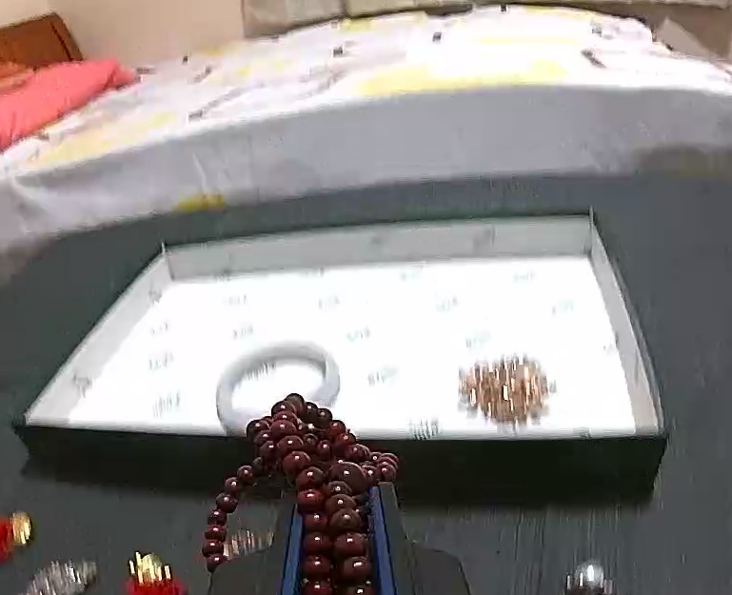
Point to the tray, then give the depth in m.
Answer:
[583,336], 0.315 m

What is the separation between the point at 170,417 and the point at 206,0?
2.094 metres

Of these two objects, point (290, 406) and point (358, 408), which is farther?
point (358, 408)

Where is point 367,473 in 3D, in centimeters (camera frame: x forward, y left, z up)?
(12.1, -0.1, -3.8)

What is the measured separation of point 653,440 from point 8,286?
613 millimetres

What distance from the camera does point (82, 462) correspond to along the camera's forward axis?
0.279 m

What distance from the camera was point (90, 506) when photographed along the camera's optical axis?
0.853 ft

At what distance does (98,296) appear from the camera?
0.482 meters

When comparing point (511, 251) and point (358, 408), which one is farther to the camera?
point (511, 251)

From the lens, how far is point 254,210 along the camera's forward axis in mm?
633

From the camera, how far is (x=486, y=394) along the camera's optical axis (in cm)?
27.9

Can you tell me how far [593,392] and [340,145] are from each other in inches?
17.77

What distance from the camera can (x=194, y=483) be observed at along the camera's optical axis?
0.266 m

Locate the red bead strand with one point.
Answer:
[330, 487]

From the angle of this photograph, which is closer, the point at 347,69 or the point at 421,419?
the point at 421,419

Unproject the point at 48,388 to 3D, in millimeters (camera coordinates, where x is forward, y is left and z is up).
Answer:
(314, 192, -51)

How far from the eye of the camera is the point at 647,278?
36.0 centimetres

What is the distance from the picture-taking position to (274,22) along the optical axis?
1.899 metres

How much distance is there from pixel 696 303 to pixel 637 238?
98 millimetres

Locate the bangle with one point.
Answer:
(278, 373)
